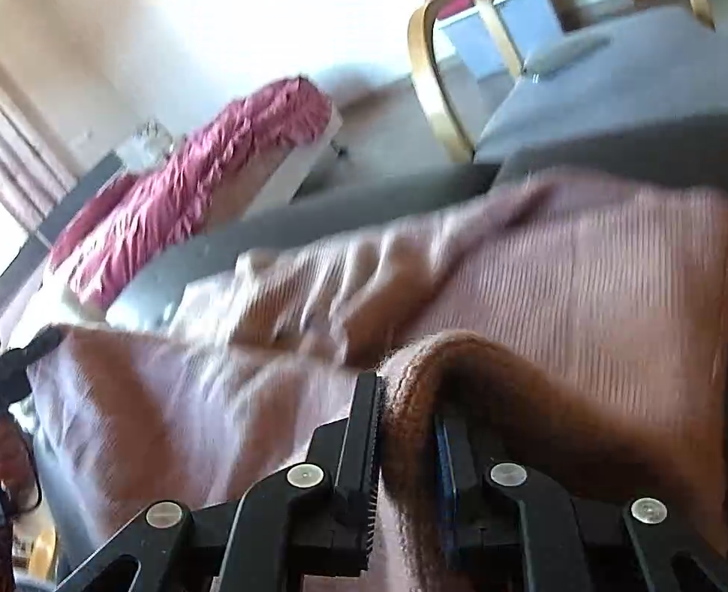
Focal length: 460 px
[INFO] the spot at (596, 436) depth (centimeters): 11.1
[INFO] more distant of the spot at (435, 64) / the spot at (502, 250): spot at (435, 64)
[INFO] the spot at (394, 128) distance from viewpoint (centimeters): 230.1
